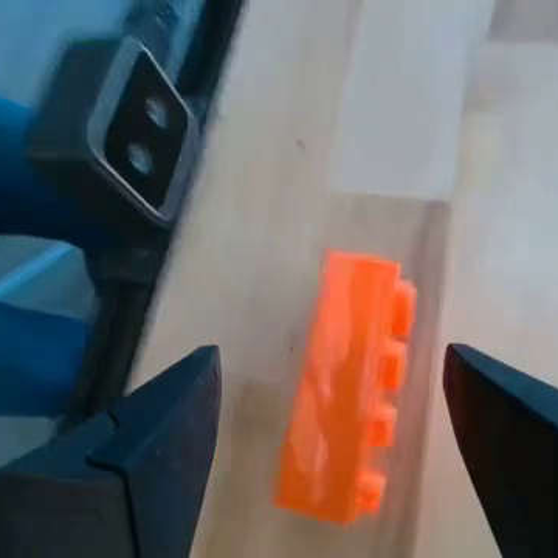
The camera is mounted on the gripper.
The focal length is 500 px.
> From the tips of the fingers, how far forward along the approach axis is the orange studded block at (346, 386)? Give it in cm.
0.8 centimeters.
